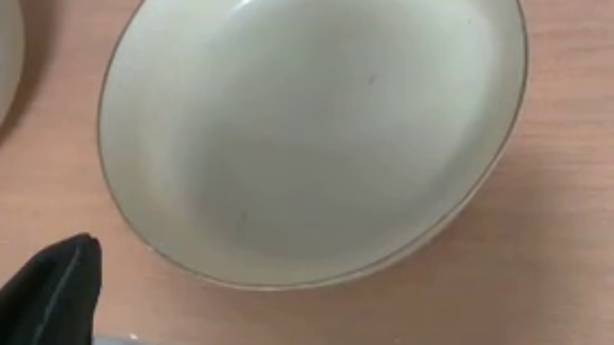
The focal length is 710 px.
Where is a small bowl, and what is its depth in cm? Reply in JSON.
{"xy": [317, 66], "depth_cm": 29.3}
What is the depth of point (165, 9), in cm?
27.7
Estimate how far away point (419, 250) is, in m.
0.249
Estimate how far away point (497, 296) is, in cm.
23.5
